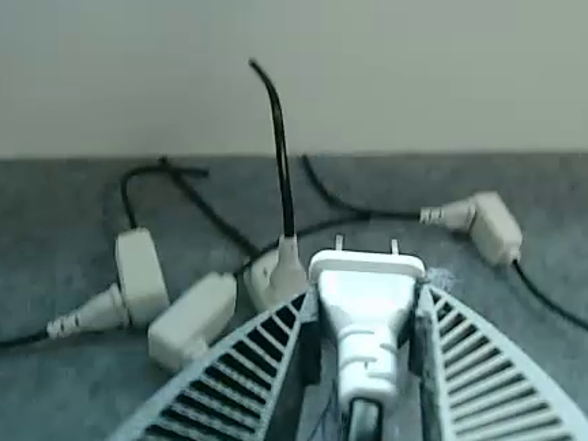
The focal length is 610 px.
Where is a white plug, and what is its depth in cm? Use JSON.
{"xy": [183, 332], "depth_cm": 30.1}
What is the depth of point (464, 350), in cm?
10.6
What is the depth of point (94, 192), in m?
0.424
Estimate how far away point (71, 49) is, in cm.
41.3
